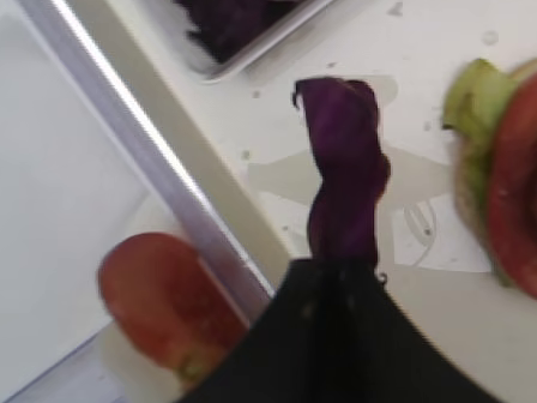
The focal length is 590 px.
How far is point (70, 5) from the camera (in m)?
0.225
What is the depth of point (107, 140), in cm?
24.7
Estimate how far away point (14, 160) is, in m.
0.249
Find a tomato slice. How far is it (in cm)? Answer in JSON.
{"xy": [170, 307], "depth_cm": 20.6}
